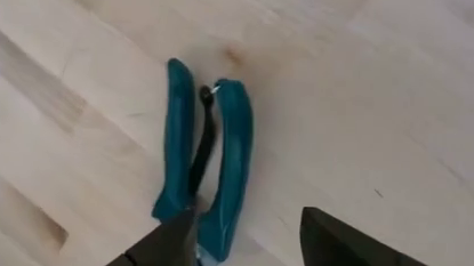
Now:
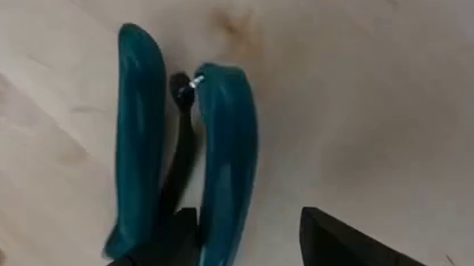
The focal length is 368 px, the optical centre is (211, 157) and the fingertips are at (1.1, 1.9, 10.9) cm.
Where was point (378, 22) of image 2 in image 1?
[321, 52]
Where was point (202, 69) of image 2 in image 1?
[218, 82]
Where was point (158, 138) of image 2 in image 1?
[189, 131]
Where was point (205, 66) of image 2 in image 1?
[219, 80]
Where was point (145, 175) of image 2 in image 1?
[183, 154]
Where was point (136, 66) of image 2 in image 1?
[178, 84]
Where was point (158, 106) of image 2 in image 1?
[190, 110]
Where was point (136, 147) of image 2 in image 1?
[176, 137]
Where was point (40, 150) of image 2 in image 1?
[103, 146]
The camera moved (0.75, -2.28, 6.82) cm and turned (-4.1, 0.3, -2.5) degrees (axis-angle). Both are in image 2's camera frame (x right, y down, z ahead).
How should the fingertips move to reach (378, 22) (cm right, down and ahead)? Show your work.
Same point in image 1: (321, 52)
Lens distortion: small
Corrected for the turn = (321, 52) rotated by (4.1, -0.3, 2.5) degrees = (327, 28)
Disparity in x = 327 − 378 = -51 px
Pixels from centre = 327 − 211 = 116 px
Depth = (focal length × move right − pixels from centre × move ahead) ÷ disparity = (368 × 0.75 − 116 × 6.82) ÷ (-51) = (276 − 791.12) ÷ (-51) = -515.12 ÷ (-51) = 10.1 cm
Right of the camera = (x − centre x) × depth ÷ focal length = (378 − 211) × 10.1 ÷ 368 = 4.6 cm
Down from the camera = (y − centre y) × depth ÷ focal length = (22 − 157) × 10.1 ÷ 368 = -3.7 cm
Offset = (right, down, depth) − fingertips = (4.6, -3.7, 10.1) − (1.1, 1.9, 10.9) = (3.5, -5.6, -0.8) cm
Between the fingers? no
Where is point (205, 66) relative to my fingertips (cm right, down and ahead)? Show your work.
Same point in image 1: (219, 80)
Lens distortion: small, but the shift is too small to rely on once the turn is undone
Depth by eye ≈ 10.6 cm
Right of the camera = (x − centre x) × depth ÷ focal length = (205 − 211) × 10.6 ÷ 368 = -0.2 cm
Down from the camera = (y − centre y) × depth ÷ focal length = (66 − 157) × 10.6 ÷ 368 = -2.6 cm
Offset = (right, down, depth) − fingertips = (-0.2, -2.6, 10.6) − (1.1, 1.9, 10.9) = (-1.3, -4.5, -0.3) cm
Between the fingers? no
